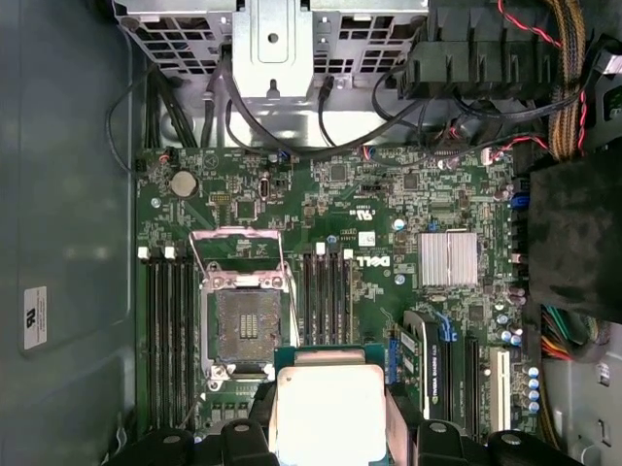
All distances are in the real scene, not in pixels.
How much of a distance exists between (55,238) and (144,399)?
0.16 m

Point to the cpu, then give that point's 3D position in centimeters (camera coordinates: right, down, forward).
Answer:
[327,406], at (0.7, 6.6, 15.0)

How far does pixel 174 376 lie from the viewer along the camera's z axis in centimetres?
30.5

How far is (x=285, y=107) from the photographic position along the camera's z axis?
0.33m

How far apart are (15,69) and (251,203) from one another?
0.548 feet

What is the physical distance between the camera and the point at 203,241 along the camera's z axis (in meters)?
0.31

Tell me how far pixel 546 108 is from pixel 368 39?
4.87 inches

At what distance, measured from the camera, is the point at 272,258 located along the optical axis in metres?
0.31

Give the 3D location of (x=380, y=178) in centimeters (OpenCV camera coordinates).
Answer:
(5.7, -4.9, 31.2)

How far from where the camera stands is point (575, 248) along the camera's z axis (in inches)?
9.31

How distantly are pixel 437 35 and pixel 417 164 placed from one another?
10.0cm

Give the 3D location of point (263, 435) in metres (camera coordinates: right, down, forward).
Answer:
(-0.012, 0.054, 0.104)

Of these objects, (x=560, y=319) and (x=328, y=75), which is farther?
(x=328, y=75)

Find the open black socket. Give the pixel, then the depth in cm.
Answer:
(241, 327), 30.7 cm

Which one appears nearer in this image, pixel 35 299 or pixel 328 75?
pixel 35 299

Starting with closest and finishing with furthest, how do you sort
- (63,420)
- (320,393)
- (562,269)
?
(320,393), (63,420), (562,269)

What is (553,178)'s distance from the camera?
260 mm

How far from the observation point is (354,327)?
0.31m

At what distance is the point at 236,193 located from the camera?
0.31m
